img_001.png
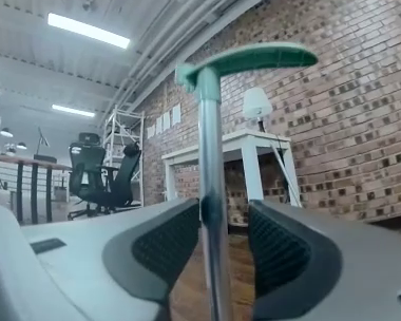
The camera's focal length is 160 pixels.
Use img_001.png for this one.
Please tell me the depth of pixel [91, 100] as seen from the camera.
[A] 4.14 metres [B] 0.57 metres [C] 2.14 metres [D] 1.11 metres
A
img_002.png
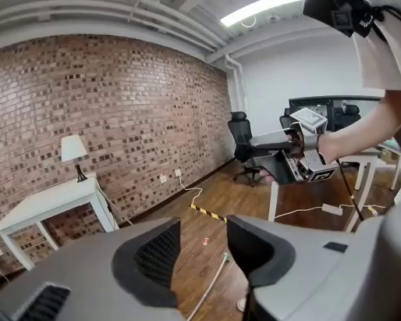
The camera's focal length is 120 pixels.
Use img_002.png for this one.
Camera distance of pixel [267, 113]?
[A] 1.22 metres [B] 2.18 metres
B
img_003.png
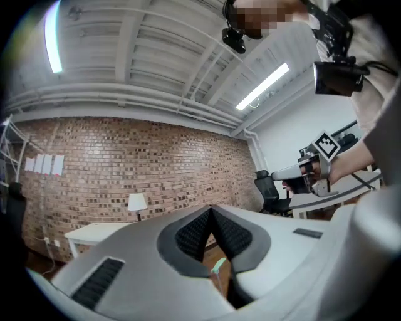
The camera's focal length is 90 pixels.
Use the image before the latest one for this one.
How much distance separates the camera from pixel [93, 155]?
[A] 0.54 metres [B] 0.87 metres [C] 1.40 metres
B
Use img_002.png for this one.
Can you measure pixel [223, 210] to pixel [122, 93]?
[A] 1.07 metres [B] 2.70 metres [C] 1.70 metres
C
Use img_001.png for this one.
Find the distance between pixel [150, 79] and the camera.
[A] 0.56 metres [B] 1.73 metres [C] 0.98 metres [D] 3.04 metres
D
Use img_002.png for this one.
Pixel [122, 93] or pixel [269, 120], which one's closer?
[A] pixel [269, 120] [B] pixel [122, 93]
B
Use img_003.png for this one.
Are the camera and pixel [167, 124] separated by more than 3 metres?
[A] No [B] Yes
A
